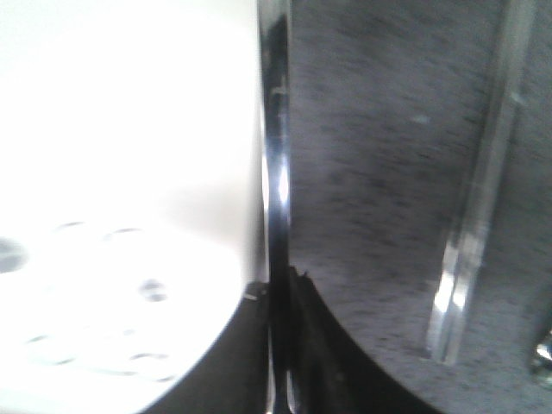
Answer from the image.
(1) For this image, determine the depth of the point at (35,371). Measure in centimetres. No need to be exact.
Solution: ~19cm.
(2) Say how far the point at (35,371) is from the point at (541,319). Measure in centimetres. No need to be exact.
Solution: ~23cm.
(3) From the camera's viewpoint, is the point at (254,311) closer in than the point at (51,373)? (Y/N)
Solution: Y.
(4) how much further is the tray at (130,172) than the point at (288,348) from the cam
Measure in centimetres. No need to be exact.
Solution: ~7cm.
